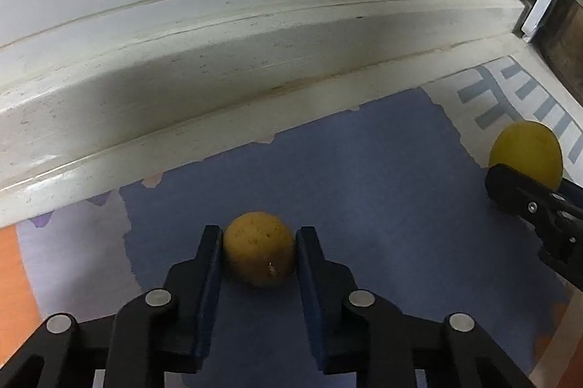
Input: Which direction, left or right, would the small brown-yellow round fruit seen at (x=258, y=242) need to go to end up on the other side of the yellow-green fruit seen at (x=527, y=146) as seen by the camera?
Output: Right.
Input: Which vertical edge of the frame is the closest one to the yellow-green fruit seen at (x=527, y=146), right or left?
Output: Right.
